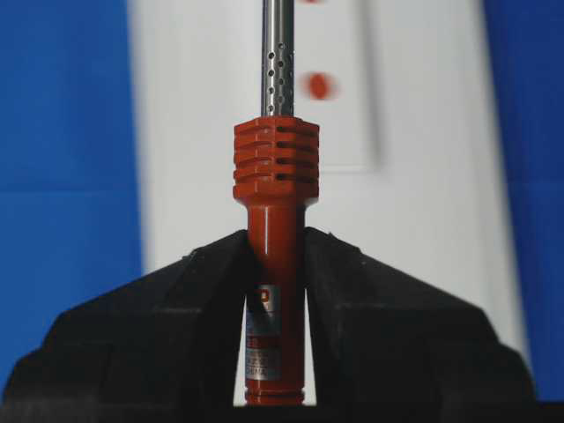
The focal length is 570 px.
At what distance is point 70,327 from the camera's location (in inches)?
3.14

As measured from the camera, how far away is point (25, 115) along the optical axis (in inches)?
14.07

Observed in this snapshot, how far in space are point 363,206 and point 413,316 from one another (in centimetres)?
27.5

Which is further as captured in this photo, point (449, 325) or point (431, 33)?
point (431, 33)

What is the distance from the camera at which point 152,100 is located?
36.0 cm

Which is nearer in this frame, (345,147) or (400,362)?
(400,362)

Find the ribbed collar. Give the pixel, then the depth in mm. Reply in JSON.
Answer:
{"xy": [275, 160], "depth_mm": 152}

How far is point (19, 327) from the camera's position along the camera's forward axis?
339mm

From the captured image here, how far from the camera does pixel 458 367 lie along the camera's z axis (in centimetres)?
7.4

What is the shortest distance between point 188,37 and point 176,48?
0.40 inches

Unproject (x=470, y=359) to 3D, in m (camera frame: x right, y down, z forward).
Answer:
(0.025, 0.018, 0.075)

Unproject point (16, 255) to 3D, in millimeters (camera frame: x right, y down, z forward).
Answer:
(-158, 21, 345)

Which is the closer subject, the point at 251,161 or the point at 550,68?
the point at 251,161

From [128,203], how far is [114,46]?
10.3 centimetres

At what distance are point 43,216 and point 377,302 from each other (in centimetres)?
30.8

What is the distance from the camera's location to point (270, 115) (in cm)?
15.8

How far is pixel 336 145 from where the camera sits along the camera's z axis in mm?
352

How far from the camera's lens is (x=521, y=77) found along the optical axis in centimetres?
37.6
